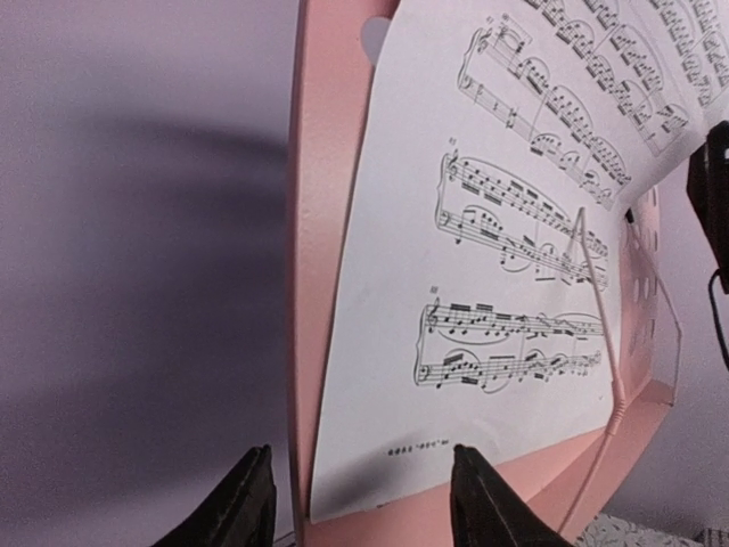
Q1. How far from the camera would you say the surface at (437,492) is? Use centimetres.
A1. 11.9 centimetres

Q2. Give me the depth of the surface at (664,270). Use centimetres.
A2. 59.2 centimetres

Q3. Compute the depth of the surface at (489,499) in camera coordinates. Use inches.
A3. 2.6 inches

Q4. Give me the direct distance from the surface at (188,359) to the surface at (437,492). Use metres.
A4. 0.372 metres

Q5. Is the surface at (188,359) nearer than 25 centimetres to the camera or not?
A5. no

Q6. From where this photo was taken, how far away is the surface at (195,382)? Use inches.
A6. 16.7 inches

